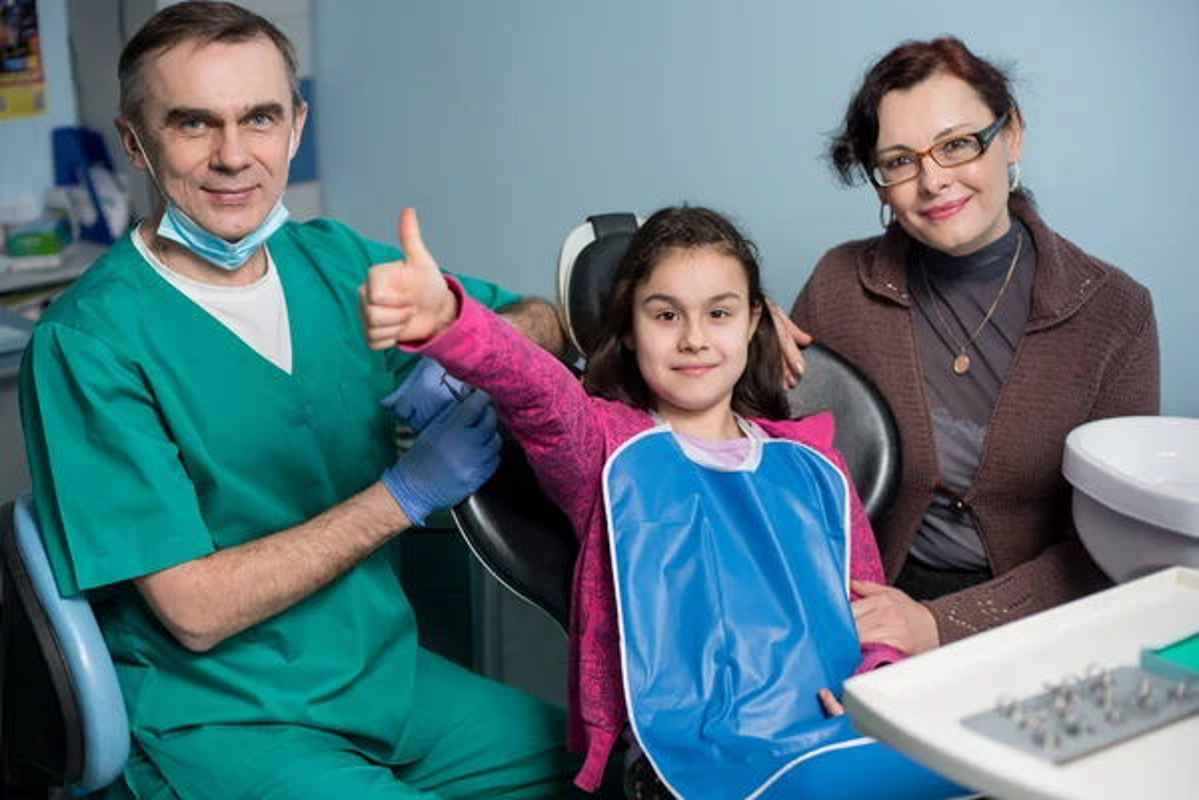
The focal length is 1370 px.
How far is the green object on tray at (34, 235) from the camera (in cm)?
294.9
